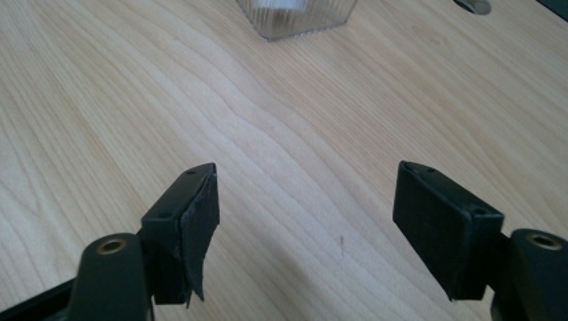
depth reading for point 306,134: 18.2 cm
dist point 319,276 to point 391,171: 8.1 cm
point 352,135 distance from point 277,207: 7.1 cm
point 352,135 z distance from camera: 18.9 cm
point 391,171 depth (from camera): 18.3 cm
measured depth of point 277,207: 15.7 cm
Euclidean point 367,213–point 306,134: 6.0 cm
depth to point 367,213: 16.7 cm
